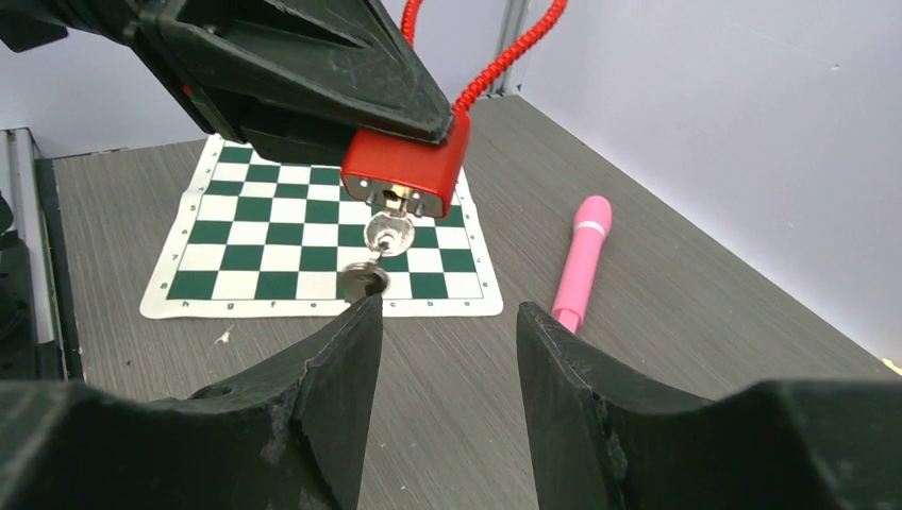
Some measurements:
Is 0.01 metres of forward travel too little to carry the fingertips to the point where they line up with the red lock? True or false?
true
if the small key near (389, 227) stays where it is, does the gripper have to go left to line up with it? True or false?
true
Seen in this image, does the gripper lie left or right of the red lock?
right
